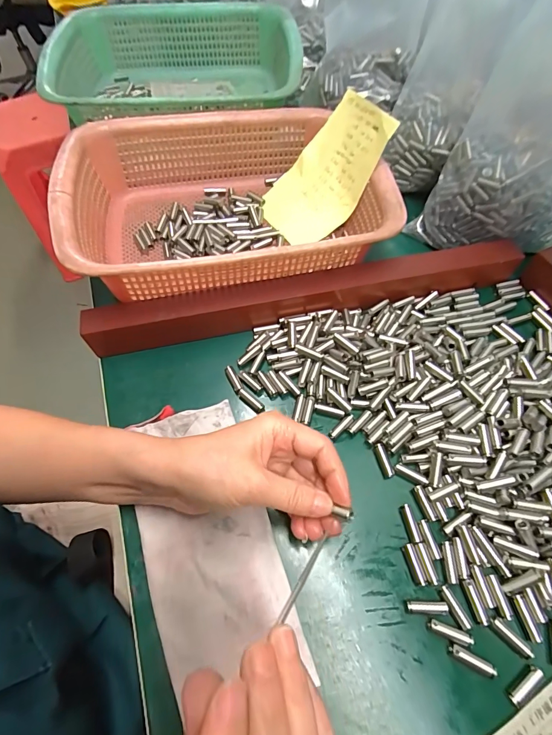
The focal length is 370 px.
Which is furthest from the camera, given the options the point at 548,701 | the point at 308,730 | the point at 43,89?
the point at 43,89

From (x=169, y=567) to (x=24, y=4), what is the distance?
2.220 meters

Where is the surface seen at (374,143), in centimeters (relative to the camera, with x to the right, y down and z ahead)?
(9.5, -21.6, 35.5)

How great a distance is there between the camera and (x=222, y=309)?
313 millimetres

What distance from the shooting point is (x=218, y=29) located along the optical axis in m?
0.506

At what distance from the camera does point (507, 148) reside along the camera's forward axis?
323 mm

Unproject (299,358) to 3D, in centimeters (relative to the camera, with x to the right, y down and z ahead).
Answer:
(2.0, -0.8, 31.7)

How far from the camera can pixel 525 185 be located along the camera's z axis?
0.314 m

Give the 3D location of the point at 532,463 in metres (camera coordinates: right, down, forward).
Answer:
(0.183, 0.069, 0.263)

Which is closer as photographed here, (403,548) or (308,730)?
(308,730)

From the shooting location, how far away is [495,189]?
1.049 ft

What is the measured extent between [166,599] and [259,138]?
0.449 metres

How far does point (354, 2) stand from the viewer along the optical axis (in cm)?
39.4

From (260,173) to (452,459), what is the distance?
1.253ft

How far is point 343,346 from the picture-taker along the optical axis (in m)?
0.312

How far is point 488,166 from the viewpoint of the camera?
319 mm

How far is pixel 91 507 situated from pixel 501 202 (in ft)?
1.664

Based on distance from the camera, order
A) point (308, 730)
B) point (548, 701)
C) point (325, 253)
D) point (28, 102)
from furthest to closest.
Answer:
point (28, 102) → point (325, 253) → point (548, 701) → point (308, 730)

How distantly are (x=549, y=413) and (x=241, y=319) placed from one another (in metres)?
0.258

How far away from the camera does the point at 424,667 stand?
22.0 centimetres

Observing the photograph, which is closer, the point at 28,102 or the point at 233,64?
the point at 233,64

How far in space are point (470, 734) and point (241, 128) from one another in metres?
0.529

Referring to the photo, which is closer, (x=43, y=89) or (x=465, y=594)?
(x=465, y=594)
